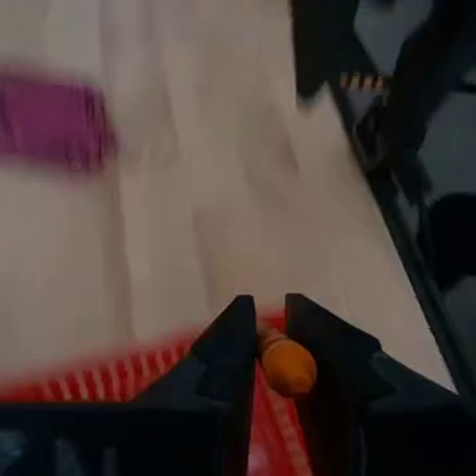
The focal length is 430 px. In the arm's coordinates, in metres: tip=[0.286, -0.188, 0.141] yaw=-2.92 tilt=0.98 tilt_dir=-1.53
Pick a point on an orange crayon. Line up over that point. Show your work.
Orange crayon: at (283, 362)
Where the gripper would land: (187, 431)
Offset right in the image ~ -0.008 m, ignoring height (the point only appears right of the landing spot because of the viewpoint)
Offset up in the image ~ -0.021 m, ignoring height (the point only appears above the landing spot because of the viewpoint)
Image right, in the arm's axes = (cos(yaw), sin(yaw)) = (cos(-2.92), sin(-2.92)) = (-0.976, -0.220)
Image up, in the arm's axes = (-sin(yaw), cos(yaw)) = (0.220, -0.976)
Move = offset right * image right + offset up * image up = -0.008 * (-0.976, -0.220) + (-0.021) * (0.220, -0.976) = (0.003, 0.022) m
New position = tip + move = (0.286, -0.188) + (0.003, 0.022) = (0.289, -0.166) m
Distance to move = sqrt(0.003**2 + 0.022**2) = 0.022 m
Lined up before the move (within 0.02 m)? 0.022 >= 0.02, so no
